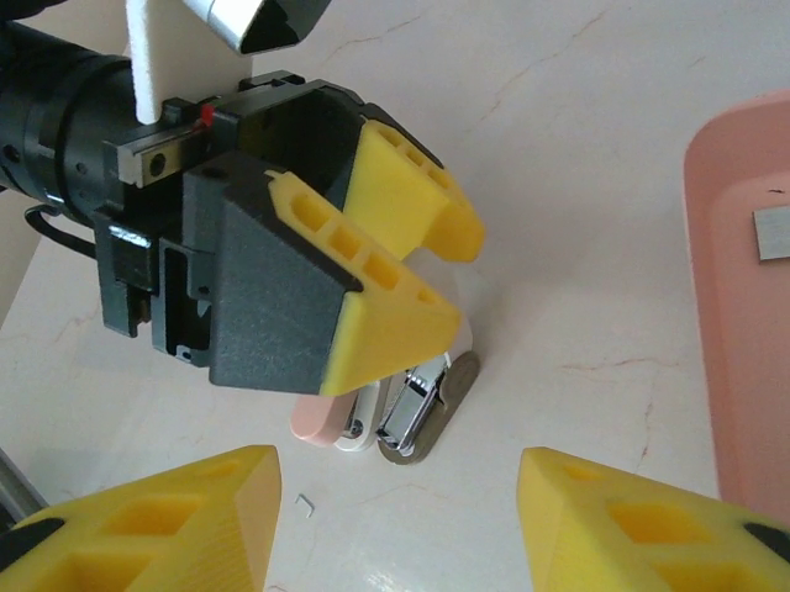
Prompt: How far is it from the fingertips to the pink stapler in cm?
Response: 13.0

